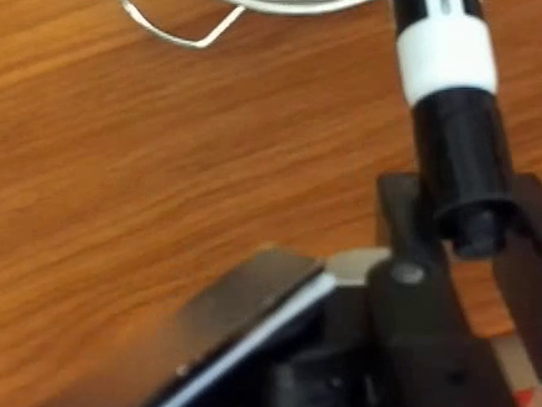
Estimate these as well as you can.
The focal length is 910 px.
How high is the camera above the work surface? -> Approximately 30.3 centimetres
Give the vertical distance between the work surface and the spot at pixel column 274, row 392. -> Approximately 20.6 centimetres
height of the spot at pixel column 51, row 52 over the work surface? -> Approximately 0.0 centimetres
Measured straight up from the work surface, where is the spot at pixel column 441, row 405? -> Approximately 22.4 centimetres
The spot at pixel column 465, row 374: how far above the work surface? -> Approximately 21.8 centimetres
